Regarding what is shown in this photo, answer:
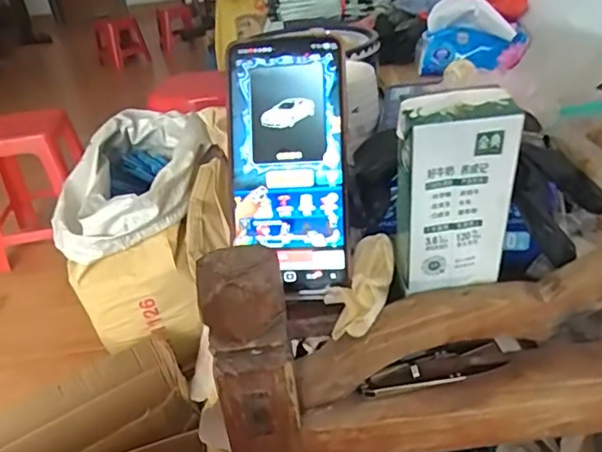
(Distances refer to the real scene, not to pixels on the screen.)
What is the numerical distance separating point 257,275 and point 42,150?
5.923 ft

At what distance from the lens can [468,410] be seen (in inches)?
12.83

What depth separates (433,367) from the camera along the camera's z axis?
35.7 cm

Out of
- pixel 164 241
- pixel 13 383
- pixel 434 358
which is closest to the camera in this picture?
pixel 434 358

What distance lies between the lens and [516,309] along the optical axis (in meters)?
0.305

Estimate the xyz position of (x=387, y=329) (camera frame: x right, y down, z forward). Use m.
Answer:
(0.050, 0.060, 0.307)

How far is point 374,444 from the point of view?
1.092 feet

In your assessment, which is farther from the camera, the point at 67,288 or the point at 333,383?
the point at 67,288

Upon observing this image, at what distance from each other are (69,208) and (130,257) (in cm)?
16.1

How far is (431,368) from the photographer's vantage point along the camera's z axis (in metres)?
0.356

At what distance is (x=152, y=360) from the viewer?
1.089 metres

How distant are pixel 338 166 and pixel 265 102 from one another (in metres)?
0.065

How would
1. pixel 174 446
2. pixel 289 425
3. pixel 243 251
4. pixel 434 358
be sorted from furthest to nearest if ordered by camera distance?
pixel 174 446, pixel 434 358, pixel 289 425, pixel 243 251

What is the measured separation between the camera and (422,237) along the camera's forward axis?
0.974 feet

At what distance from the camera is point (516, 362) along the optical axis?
0.355 meters

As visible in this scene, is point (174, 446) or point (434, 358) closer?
point (434, 358)

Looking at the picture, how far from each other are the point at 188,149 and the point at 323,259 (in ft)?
2.377

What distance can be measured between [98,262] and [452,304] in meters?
0.837

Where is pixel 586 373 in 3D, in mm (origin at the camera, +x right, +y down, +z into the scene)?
(186, 96, 344)

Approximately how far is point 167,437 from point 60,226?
46.7 cm

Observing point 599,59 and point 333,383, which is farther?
point 599,59

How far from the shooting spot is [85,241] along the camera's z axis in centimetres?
97.1

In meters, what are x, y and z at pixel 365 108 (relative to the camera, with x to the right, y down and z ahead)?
(0.055, -0.100, 0.449)
